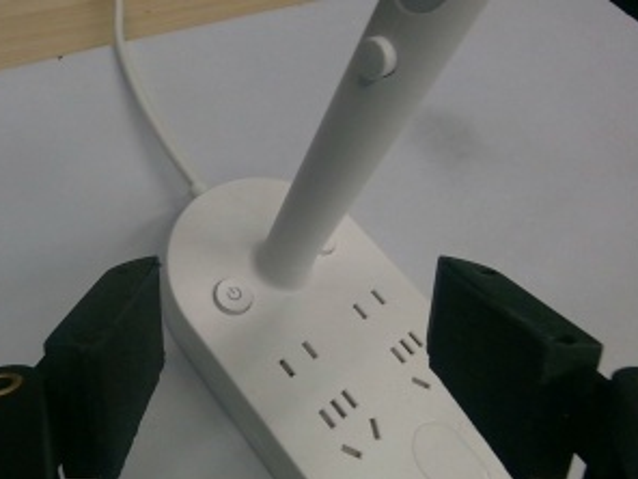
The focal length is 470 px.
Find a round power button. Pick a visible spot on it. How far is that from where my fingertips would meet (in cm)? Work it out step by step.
Where the fingertips would meet: pixel (296, 285), depth ≈ 11.2 cm
Round power button: pixel (233, 296), depth ≈ 19.1 cm
Ahead = object depth - fingertip depth = 19.1 - 11.2 = 7.9 cm
Right of the fingertips ≈ -1.8 cm
Down from the fingertips ≈ 0.9 cm
Total distance = √(ahead² + right² + down²) = √(7.9² + (-1.8)² + 0.9²) = 8.2 cm
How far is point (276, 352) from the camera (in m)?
0.185
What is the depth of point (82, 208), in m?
0.233
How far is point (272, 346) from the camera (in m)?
0.186
